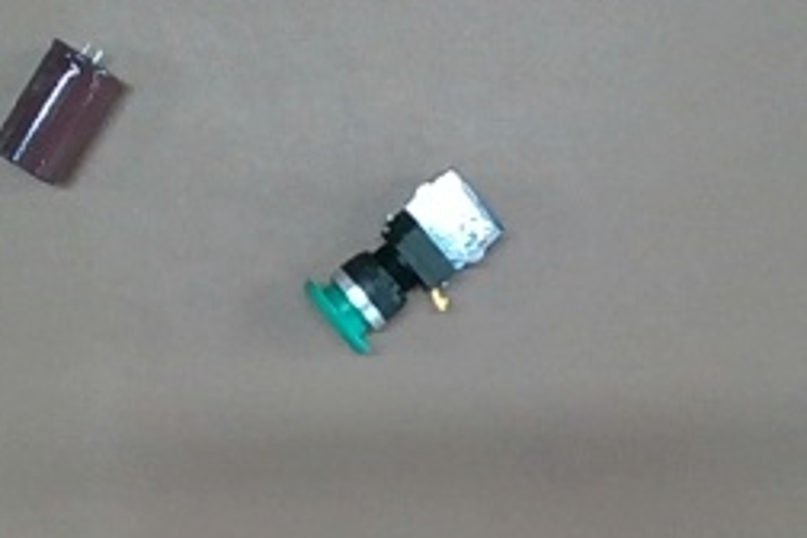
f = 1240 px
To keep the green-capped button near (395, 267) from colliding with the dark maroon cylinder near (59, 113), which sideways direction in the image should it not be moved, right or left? left
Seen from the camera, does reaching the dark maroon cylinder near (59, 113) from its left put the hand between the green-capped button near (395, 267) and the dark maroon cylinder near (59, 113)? no
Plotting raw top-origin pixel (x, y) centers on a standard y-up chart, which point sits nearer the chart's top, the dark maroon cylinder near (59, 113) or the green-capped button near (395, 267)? the green-capped button
